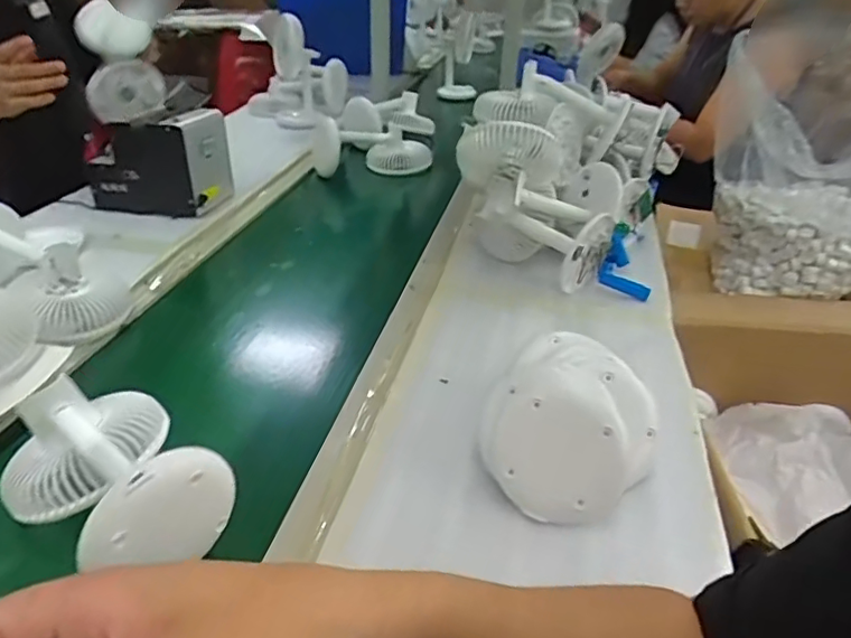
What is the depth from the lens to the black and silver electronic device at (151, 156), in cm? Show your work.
Edge pixels: (87, 163), (230, 163)
True size across the view ~ 23.2 cm
Size in pixels = 230 - 87 = 143 px
Focal length ~ 630 px
Distance from the camera = focal length * true size / size in pixels = 630 * 23.2 / 143 = 102.2 cm
